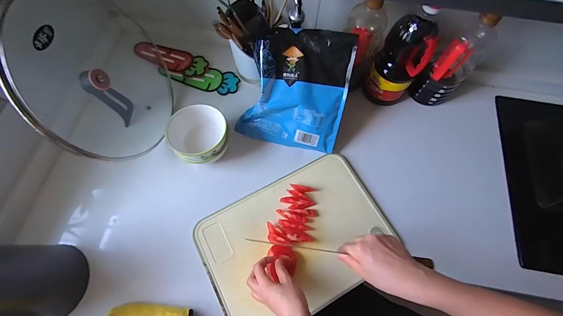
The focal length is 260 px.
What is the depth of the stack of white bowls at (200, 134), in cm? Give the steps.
Endpoints: (165, 134), (228, 134)
Physical size ≈ 14.7 cm
Size in the image = 228 − 165 = 63 px
Distance = focal length × physical size ÷ size in the image = 260 × 14.7 ÷ 63 = 60.7 cm
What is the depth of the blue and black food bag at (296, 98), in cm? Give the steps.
Endpoints: (313, 29), (284, 146)
Physical size ≈ 27.1 cm
Size in the image = √((313 − 284)² + (146 − 29)²) = 121 px
Distance = focal length × physical size ÷ size in the image = 260 × 27.1 ÷ 121 = 58.2 cm
